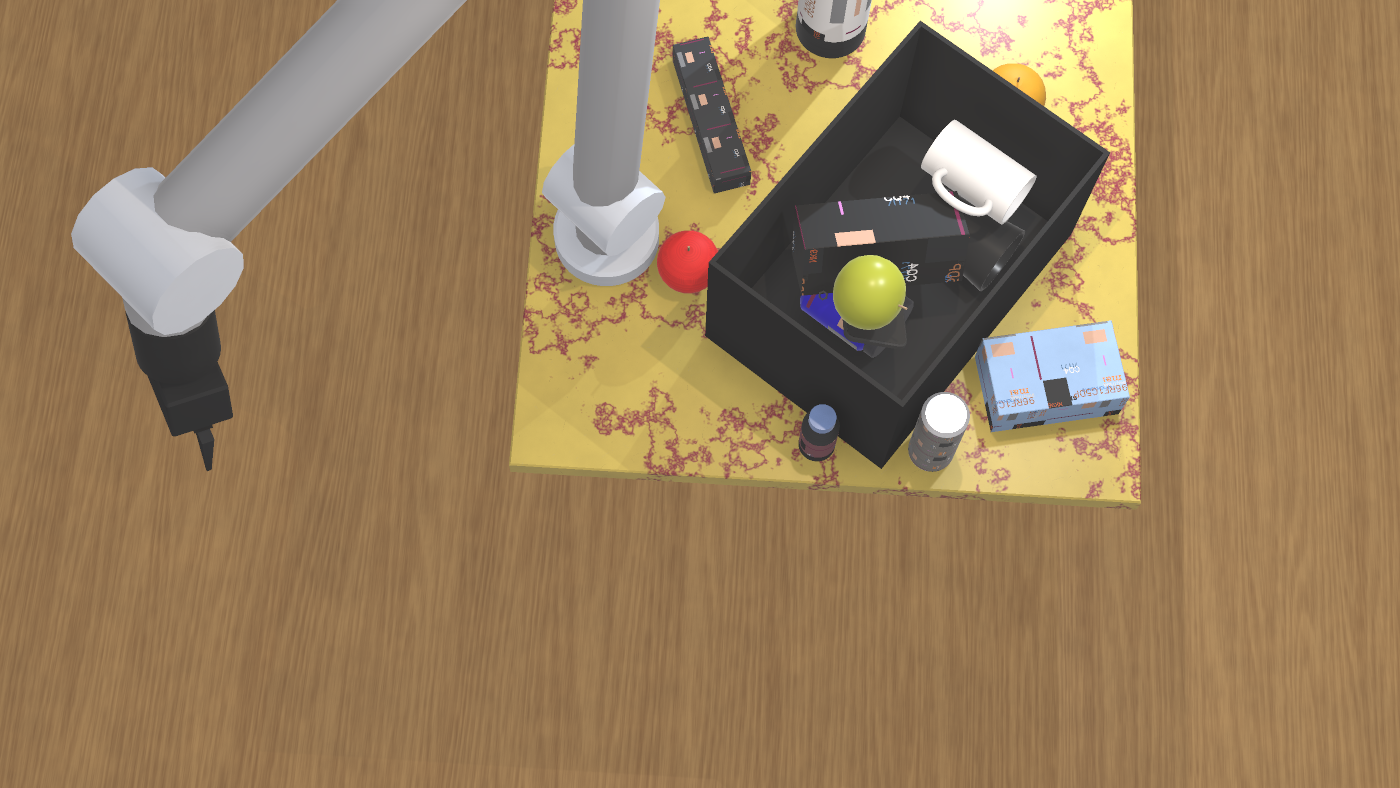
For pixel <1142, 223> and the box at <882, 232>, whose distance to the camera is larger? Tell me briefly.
Given pixel <1142, 223> and the box at <882, 232>, the farther one from the lens is pixel <1142, 223>.

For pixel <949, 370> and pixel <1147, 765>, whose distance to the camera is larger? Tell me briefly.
Given pixel <949, 370> and pixel <1147, 765>, the farther one from the lens is pixel <1147, 765>.

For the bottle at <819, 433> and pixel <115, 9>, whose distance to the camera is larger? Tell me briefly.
Given the bottle at <819, 433> and pixel <115, 9>, the farther one from the lens is pixel <115, 9>.

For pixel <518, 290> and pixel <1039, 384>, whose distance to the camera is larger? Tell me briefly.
Given pixel <518, 290> and pixel <1039, 384>, the farther one from the lens is pixel <518, 290>.

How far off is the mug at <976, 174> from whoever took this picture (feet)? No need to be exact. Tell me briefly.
The range from the camera to the mug at <976, 174> is 7 ft.

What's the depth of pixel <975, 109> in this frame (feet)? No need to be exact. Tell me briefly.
Relative to the camera, pixel <975, 109> sits at a depth of 7 ft.

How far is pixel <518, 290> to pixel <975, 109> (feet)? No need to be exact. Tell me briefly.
The estimated distance from pixel <975, 109> to pixel <518, 290> is 4 ft.

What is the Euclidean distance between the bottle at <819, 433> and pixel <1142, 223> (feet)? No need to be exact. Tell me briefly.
The estimated distance from pixel <1142, 223> to the bottle at <819, 433> is 4 ft.

